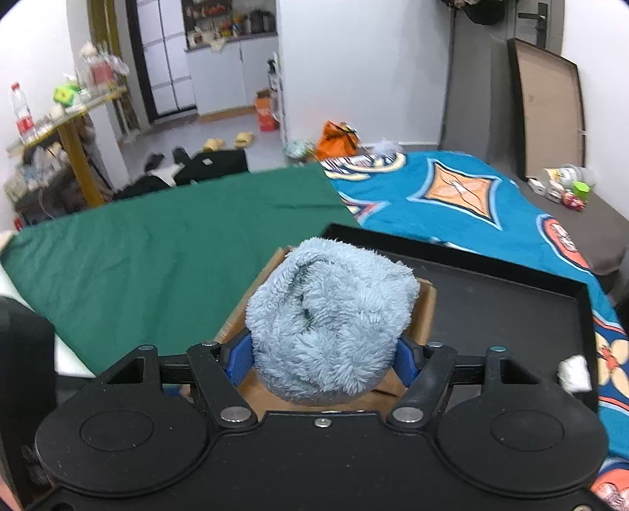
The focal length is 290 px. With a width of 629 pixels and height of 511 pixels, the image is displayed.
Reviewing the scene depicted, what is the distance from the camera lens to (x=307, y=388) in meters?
0.112

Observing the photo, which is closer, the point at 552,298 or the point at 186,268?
the point at 552,298

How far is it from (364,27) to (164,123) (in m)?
2.436

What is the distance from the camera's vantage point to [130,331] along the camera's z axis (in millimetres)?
343

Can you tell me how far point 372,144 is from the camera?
151.6 cm

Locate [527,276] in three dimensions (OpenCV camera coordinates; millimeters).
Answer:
(284, 24, 335)

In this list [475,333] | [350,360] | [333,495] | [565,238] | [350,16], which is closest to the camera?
[333,495]

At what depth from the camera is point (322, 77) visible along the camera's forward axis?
1.291 metres

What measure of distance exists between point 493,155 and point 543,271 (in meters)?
0.481

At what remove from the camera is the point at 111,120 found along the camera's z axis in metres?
2.116

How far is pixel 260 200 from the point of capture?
0.551 metres

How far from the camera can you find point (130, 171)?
6.044 feet

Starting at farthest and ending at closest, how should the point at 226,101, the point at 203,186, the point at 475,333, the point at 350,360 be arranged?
the point at 226,101, the point at 203,186, the point at 475,333, the point at 350,360

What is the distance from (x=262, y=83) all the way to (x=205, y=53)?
59.3 centimetres

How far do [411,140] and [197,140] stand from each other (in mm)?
1606

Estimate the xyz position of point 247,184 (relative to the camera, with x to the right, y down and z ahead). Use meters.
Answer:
(-0.159, -0.159, 0.596)

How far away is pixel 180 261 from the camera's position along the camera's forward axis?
0.442m

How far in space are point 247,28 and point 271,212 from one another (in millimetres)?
2552

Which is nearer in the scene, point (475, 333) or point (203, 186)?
point (475, 333)

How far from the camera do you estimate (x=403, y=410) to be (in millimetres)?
58

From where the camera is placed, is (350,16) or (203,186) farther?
(350,16)

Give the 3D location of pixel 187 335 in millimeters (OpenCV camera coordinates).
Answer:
(-172, 98, 338)

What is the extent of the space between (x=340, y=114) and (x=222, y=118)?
57.01 inches
